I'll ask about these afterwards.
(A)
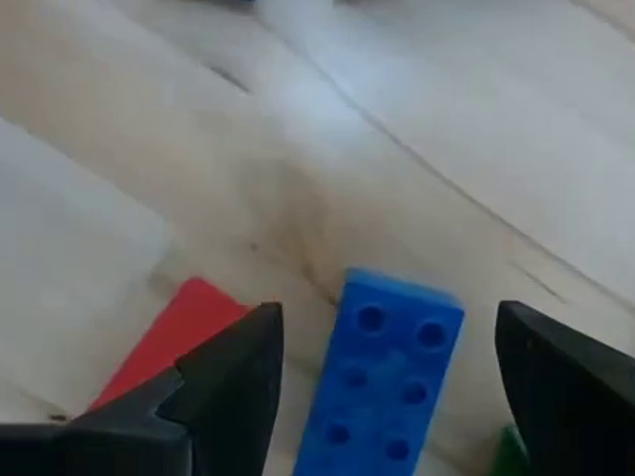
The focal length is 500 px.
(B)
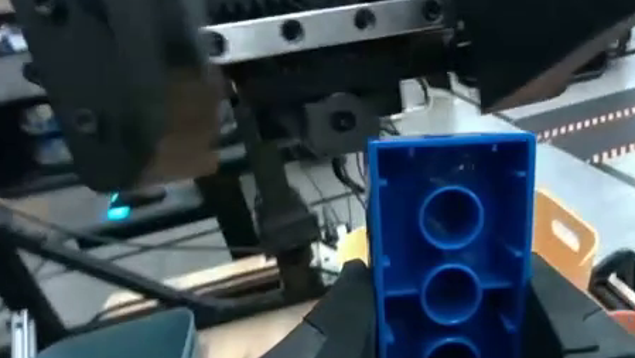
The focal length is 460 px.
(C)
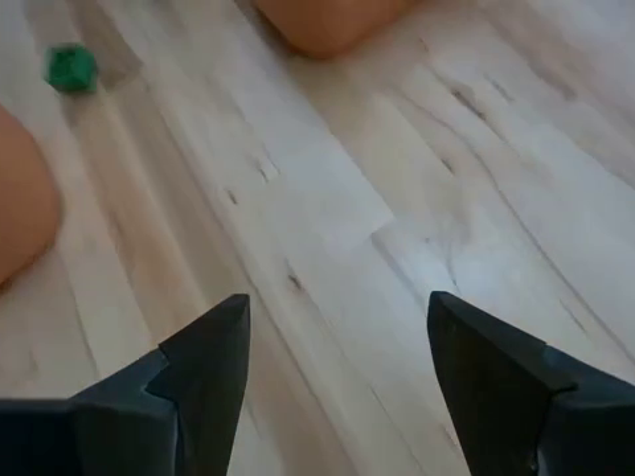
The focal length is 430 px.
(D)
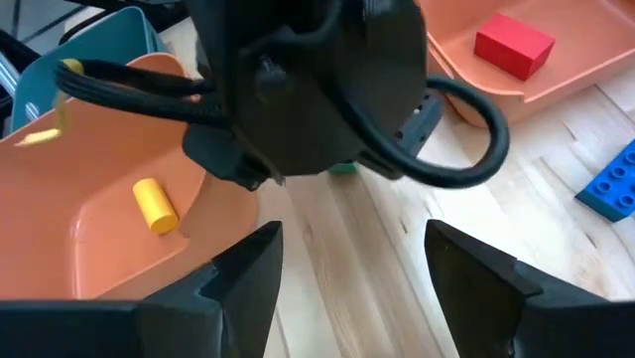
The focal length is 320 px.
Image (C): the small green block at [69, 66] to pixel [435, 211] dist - 0.318 meters
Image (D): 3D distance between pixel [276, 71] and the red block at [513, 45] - 0.303 meters
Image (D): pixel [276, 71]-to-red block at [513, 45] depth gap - 0.216 meters
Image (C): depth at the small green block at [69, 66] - 0.345 meters
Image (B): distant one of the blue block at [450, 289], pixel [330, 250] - pixel [330, 250]
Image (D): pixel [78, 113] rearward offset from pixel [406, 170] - 0.224 meters
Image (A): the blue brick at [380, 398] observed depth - 0.132 meters
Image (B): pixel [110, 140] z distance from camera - 0.123 meters
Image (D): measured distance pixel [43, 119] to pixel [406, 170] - 0.381 meters
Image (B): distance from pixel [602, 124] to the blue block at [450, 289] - 3.519 meters
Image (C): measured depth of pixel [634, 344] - 0.219 meters
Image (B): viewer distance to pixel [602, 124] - 2.984 meters
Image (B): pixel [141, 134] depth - 0.121 meters
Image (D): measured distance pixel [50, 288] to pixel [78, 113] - 0.193 meters
